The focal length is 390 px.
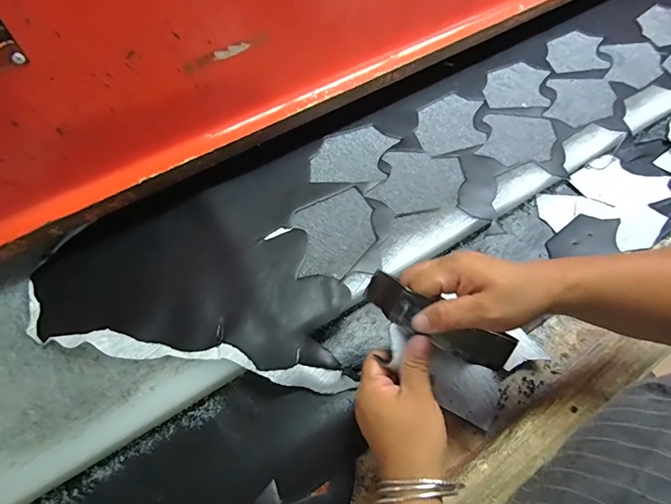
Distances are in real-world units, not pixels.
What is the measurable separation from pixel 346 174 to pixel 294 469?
0.362m

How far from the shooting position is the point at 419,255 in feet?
1.574

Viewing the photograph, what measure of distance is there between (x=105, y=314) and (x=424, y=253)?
372 millimetres

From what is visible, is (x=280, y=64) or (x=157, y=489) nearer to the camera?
(x=157, y=489)

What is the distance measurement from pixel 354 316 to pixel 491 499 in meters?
0.222

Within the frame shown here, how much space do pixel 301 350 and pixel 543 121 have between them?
503 mm

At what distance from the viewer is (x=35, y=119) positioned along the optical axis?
13.46 inches

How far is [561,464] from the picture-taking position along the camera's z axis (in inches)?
9.10

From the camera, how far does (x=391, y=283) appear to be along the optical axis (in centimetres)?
35.7

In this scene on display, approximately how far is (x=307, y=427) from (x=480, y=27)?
60.6 centimetres

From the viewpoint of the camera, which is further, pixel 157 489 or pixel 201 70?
pixel 201 70

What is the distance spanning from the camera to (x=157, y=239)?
0.477 m

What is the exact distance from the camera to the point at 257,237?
0.479m

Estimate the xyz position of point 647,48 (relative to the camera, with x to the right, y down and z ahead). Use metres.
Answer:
(0.542, -0.352, 0.719)

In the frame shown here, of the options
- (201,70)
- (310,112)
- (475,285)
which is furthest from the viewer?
(310,112)

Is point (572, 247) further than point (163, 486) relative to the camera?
Yes

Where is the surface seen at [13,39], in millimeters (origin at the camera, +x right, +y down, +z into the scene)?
(-245, -161, 295)

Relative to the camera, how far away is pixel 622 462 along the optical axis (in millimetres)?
200

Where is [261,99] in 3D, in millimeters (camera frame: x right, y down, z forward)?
(-90, -183, 476)

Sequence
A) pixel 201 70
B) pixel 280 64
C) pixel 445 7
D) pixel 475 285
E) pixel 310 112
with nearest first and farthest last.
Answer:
pixel 475 285 → pixel 201 70 → pixel 280 64 → pixel 310 112 → pixel 445 7

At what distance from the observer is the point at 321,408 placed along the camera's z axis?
412 mm

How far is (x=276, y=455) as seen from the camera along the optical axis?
0.383 m

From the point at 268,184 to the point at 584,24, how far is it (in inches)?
25.81
